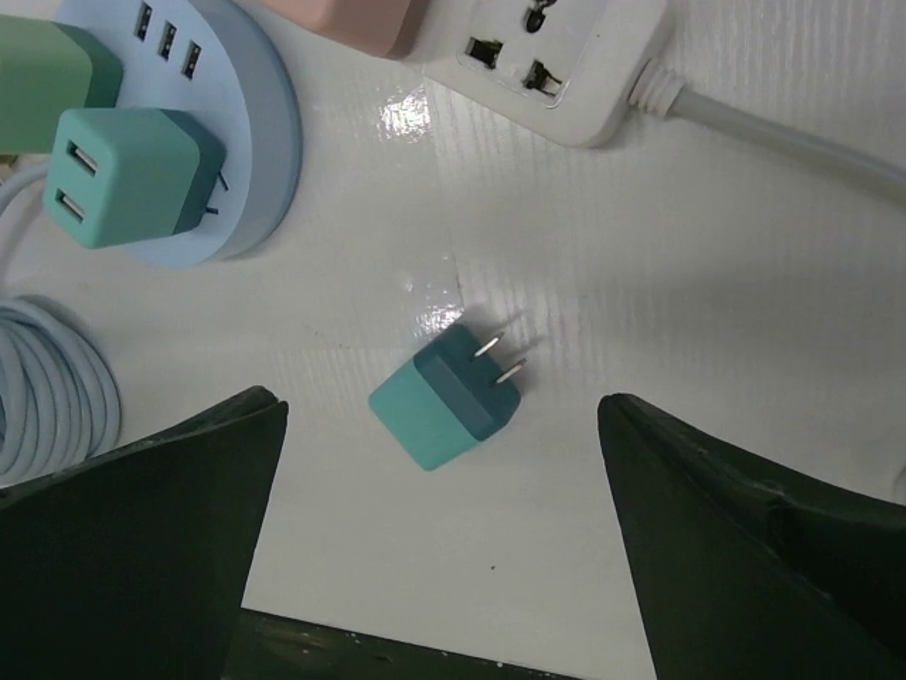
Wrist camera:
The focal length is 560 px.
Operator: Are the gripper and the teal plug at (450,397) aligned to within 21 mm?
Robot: No
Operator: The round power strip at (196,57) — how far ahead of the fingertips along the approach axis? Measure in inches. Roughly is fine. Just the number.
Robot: 5
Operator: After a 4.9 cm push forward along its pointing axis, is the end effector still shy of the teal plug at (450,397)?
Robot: No
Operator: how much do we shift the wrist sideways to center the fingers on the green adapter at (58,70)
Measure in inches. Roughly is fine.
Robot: left: 5
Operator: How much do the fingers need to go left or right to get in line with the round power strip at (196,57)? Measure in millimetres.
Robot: left: 87
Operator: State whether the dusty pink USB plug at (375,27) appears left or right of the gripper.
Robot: left
